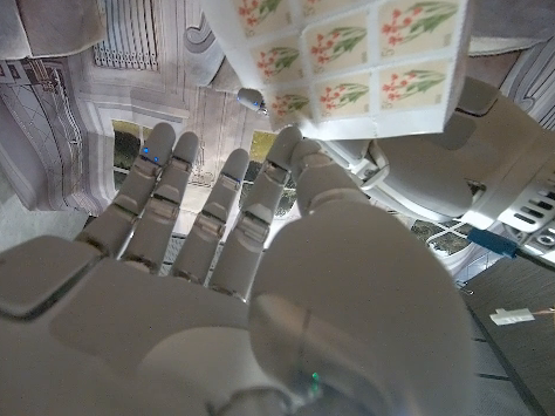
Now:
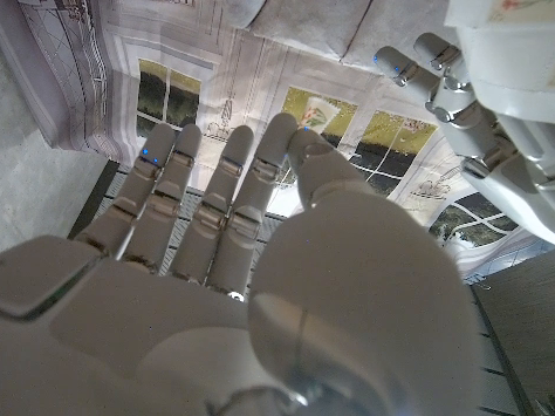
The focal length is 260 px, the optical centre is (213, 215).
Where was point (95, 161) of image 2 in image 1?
[75, 218]
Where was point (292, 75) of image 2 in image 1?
[255, 121]
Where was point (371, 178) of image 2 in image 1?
hidden
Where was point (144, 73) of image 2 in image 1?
[118, 132]
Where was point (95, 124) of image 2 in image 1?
[73, 183]
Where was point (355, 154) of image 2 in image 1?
hidden
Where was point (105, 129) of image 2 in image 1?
[84, 187]
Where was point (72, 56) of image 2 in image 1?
[47, 124]
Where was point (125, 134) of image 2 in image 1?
[104, 189]
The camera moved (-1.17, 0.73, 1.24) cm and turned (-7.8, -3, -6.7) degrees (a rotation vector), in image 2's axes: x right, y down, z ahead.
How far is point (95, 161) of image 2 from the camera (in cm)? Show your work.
Match in image 1: (75, 218)
Lens distortion: small
Without the rotation = (75, 218) rotated by (7.8, 3, 6.7) degrees = (93, 168)
Disparity in y = 168 - 161 = 7 px, too small to triangulate
Depth by eye ≈ 151.8 cm
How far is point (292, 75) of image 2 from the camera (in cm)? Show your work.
Match in image 1: (255, 121)
Lens distortion: small, but non-square pixels can throw off triangulation
Depth by eye ≈ 54.3 cm
